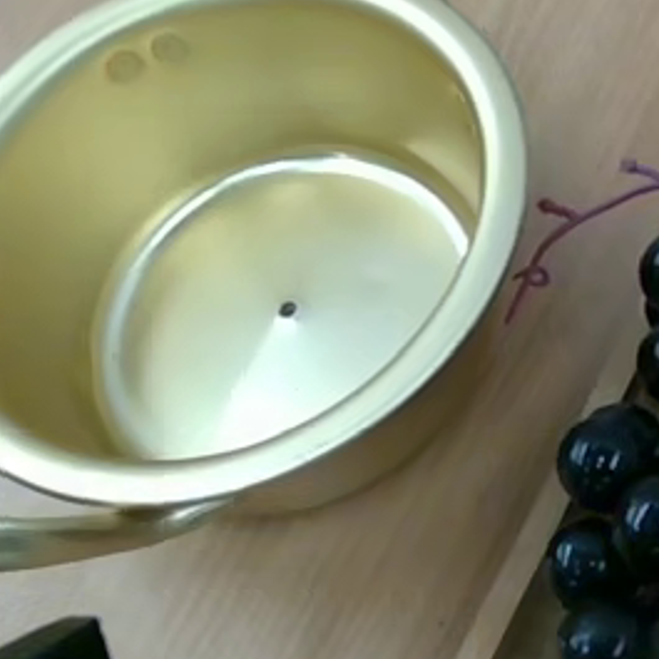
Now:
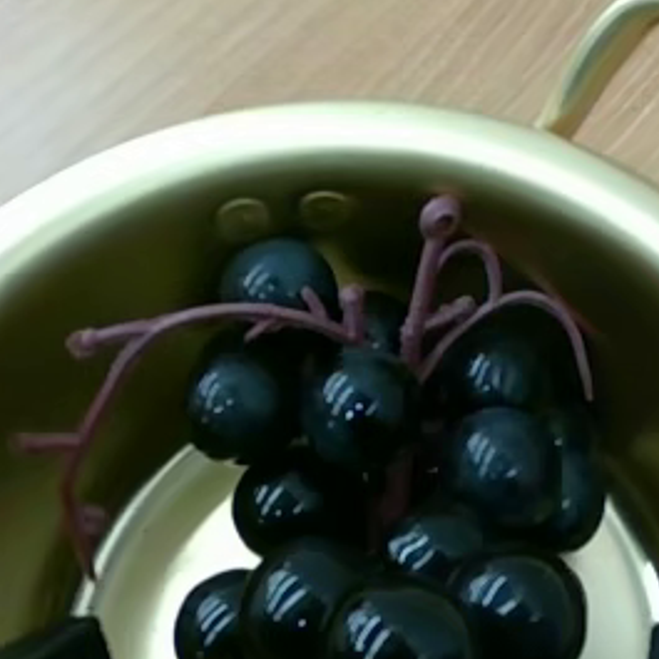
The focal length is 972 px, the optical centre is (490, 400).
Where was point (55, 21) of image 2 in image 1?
[3, 51]
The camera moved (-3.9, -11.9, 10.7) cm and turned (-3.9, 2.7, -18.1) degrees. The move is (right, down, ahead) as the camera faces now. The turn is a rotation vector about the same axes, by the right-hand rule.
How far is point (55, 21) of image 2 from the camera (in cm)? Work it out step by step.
Match in image 1: (3, 51)
Lens distortion: small
With the camera's turn undone = (3, 51) rotated by (3.9, -2.7, 18.1) degrees = (80, -185)
Disparity in y = -185 − 21 = -206 px
Pixels from centre = -185 − 400 = -585 px
Depth = (focal length × move down − pixels from centre × move ahead) / disparity = (972 × (-11.9) − (-585) × 10.7) / (-206) = (-11566.8 − (-6259.5)) / (-206) = -5307.3 / (-206) = 25.8 cm
